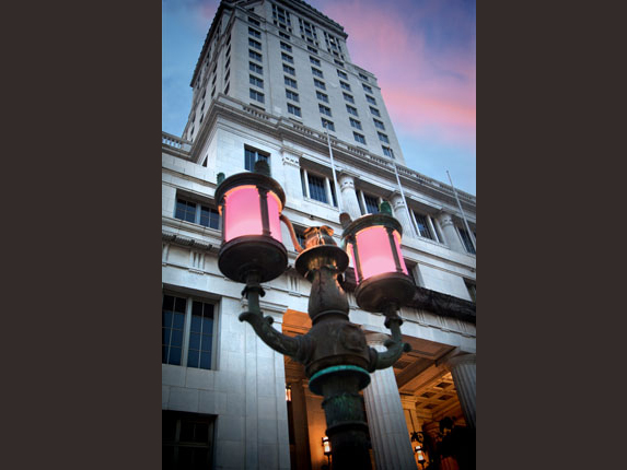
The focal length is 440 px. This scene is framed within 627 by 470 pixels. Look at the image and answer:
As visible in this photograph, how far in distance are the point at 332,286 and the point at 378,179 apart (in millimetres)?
21444

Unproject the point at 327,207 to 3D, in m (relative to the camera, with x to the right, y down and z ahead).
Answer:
(0.70, -1.38, 21.52)

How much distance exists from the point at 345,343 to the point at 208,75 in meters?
48.9

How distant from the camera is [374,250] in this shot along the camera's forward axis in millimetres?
5691

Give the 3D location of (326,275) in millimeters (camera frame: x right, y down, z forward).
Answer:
(157, 491, 5223)

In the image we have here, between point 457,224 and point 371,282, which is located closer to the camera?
point 371,282

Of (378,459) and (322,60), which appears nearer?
(378,459)

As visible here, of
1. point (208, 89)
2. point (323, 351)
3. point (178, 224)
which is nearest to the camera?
point (323, 351)

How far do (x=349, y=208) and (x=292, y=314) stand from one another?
8.38m

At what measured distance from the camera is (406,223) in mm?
23879

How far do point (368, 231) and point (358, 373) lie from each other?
214 cm

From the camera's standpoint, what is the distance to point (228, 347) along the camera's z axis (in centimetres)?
1330

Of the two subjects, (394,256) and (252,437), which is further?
(252,437)

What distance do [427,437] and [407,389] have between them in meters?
4.79

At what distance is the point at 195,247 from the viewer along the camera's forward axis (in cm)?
1492

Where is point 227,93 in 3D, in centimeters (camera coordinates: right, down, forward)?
(-725, -1189, 3657)

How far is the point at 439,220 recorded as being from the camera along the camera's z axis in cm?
2714

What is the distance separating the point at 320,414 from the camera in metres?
19.1

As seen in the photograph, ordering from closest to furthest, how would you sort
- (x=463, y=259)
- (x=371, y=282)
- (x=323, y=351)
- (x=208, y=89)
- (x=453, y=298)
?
(x=323, y=351) → (x=371, y=282) → (x=453, y=298) → (x=463, y=259) → (x=208, y=89)

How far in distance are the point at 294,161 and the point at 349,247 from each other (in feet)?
55.2

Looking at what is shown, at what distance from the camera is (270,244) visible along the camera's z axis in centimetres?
470

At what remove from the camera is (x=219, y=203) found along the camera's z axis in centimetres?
545

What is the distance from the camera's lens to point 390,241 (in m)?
5.75
